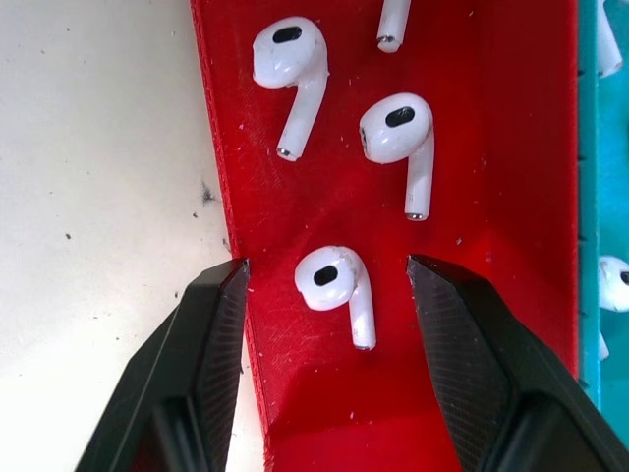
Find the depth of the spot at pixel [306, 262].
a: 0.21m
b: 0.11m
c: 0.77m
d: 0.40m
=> b
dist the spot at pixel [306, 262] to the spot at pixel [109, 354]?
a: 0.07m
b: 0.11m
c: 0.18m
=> a
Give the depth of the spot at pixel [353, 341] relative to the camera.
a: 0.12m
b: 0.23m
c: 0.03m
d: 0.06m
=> a
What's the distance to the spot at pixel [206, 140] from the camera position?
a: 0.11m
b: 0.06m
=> a
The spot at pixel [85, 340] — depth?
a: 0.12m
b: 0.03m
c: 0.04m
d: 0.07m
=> a
